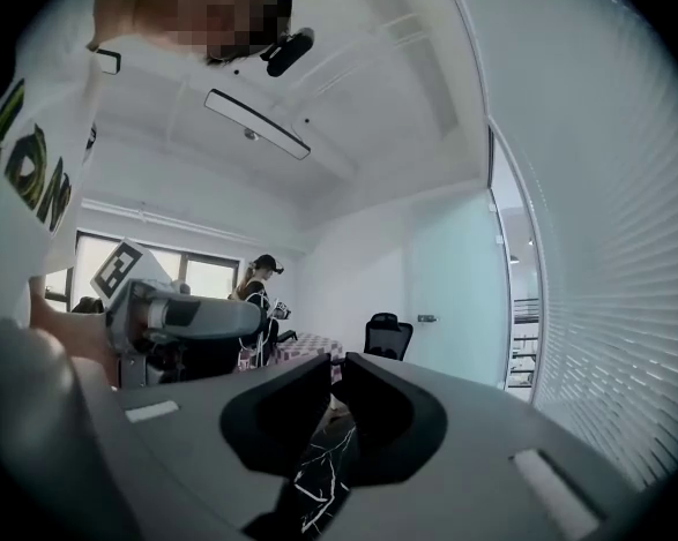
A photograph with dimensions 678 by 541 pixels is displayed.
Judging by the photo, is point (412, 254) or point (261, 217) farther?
point (261, 217)

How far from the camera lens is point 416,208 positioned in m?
2.100

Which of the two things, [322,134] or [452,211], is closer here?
[452,211]

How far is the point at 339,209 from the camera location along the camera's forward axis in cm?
309.2

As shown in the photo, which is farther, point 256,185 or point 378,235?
point 256,185

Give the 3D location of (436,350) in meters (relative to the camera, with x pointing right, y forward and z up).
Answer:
(1.067, 1.678, -0.882)

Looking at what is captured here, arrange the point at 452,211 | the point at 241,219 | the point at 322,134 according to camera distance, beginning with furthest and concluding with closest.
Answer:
1. the point at 241,219
2. the point at 322,134
3. the point at 452,211

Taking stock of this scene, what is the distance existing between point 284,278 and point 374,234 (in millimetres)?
2129

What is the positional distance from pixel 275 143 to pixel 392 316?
2.413 m

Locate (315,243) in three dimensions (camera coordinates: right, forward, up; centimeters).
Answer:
(-45.2, 337.2, 52.0)

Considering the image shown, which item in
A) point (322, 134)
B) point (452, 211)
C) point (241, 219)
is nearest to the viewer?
point (452, 211)

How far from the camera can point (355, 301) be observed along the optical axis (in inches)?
98.49

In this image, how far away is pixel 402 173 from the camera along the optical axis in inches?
91.55

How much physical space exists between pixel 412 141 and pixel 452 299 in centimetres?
246.1

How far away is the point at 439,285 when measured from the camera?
178.2cm

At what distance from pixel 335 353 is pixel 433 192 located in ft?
7.588

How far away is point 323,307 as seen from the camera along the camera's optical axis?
2916 millimetres

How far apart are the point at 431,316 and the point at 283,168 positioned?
3.527 meters

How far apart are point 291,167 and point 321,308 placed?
273.2 cm

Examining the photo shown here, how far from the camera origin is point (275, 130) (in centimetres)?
161.5

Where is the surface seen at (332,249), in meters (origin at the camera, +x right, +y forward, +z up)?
(-0.122, 3.033, 0.364)

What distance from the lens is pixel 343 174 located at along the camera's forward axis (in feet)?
9.517

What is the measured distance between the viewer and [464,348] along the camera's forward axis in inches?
58.76
